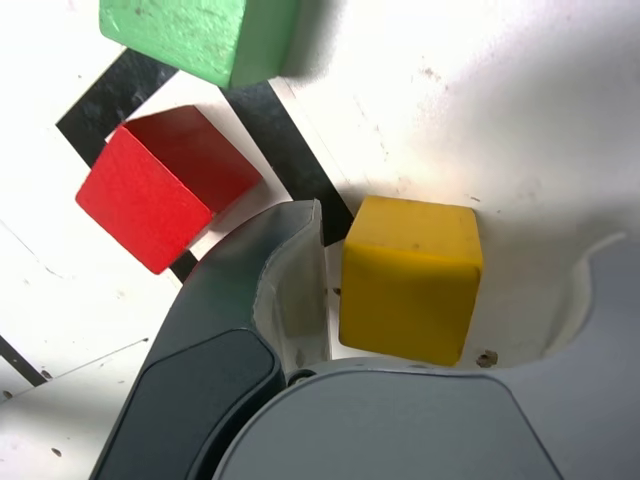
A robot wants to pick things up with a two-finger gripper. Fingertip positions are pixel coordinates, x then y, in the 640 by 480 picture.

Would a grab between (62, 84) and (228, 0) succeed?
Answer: No

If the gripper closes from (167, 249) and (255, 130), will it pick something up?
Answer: Yes

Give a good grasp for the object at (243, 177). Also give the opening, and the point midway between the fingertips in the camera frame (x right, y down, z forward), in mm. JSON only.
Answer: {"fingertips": [[94, 129], [290, 225]], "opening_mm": 90, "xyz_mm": [-50, -25, 155]}

